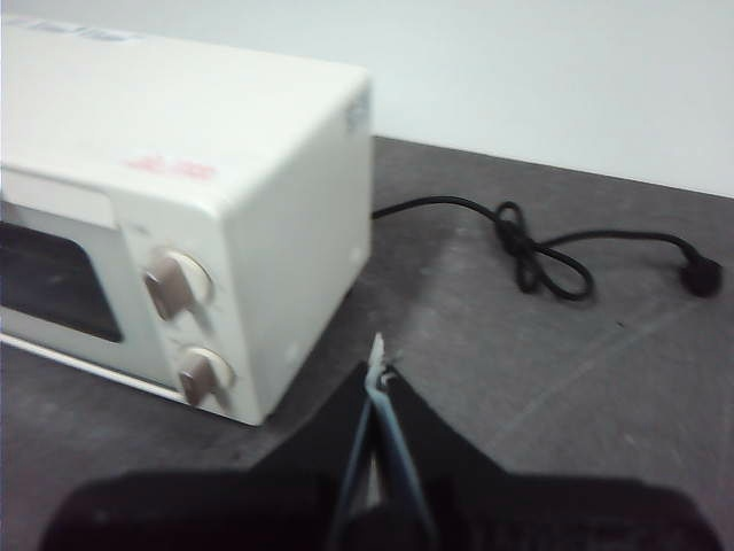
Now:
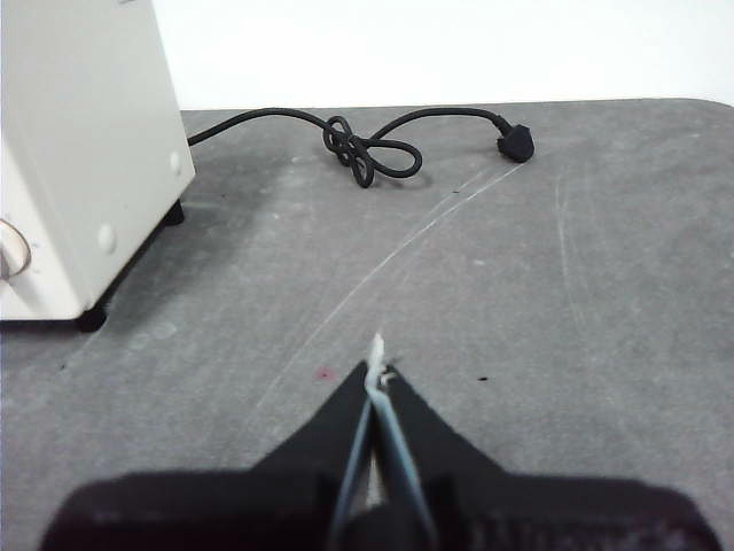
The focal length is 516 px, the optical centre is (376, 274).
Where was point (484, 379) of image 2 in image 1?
out of view
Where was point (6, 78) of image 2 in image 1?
[248, 262]
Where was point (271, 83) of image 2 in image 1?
[449, 125]
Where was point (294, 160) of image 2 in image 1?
[459, 231]
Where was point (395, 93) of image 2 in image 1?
[575, 158]
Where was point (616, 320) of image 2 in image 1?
out of view
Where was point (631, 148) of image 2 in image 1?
out of view
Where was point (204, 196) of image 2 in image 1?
[369, 266]
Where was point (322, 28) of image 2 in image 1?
[516, 84]
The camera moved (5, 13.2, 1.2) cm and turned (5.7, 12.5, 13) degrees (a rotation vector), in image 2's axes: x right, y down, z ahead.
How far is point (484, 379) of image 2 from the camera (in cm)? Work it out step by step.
Same point in image 1: out of view, so can't triangulate
Estimated depth ≈ 28.7 cm
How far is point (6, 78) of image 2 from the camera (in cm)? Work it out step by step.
Same point in image 1: (248, 262)
Lens distortion: small
With the camera's turn undone = (248, 262) rotated by (-5.7, -12.5, -13) degrees = (126, 360)
Shift in y = 360 − 78 = 282 px
Pixels from centre = 360 − 274 = 86 px
Depth = (focal length × move down − pixels from centre × move ahead) ÷ shift = (516 × 13.2 − 86 × 1.2) ÷ 282 = (6811.2 − 103.2) ÷ 282 = 6708 ÷ 282 = 23.8 cm
